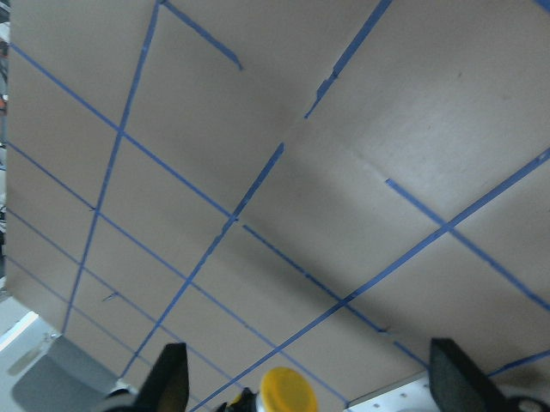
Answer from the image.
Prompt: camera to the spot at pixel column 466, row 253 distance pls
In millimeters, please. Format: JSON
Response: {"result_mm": 542}

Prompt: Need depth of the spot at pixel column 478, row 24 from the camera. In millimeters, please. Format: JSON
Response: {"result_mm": 391}

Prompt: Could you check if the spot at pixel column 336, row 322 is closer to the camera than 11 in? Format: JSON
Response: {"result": false}

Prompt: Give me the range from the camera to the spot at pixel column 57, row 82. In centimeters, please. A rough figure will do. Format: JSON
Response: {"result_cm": 65}

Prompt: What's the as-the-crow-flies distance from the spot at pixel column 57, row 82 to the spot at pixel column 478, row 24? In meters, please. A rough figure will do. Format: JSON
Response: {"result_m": 0.62}

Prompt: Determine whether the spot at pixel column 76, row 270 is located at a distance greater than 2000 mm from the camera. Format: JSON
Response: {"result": false}

